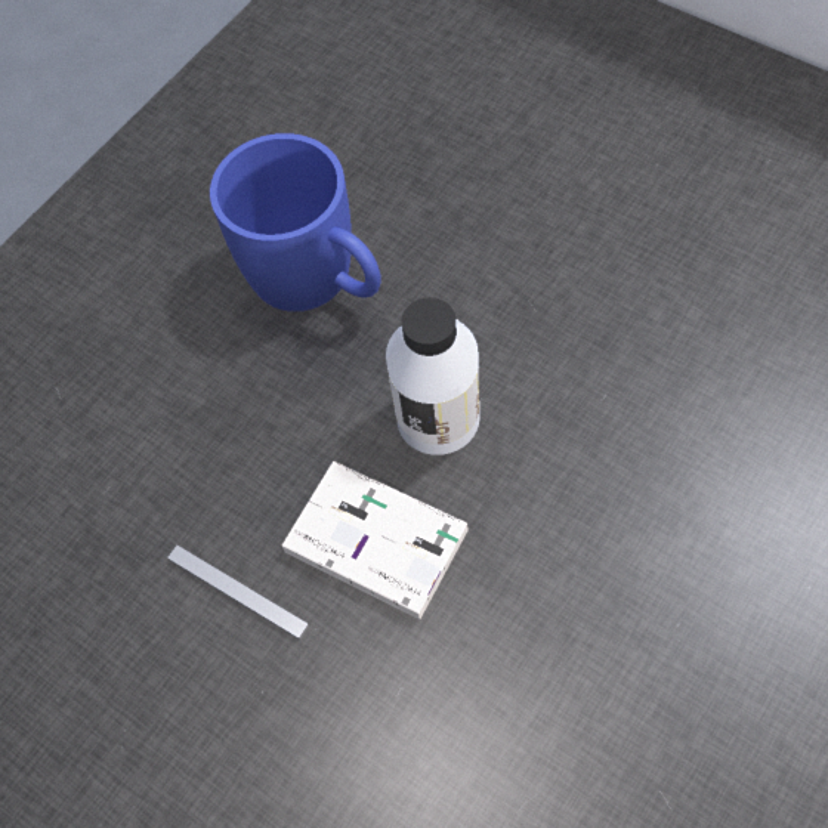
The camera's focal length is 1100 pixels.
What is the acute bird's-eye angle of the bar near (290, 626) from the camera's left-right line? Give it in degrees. 32
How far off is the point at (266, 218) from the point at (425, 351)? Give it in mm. 214
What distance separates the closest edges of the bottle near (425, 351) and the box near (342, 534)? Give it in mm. 34
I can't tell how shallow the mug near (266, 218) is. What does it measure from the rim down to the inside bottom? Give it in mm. 87
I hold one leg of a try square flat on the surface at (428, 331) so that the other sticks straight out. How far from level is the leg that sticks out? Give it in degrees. 90
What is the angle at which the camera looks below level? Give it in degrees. 62
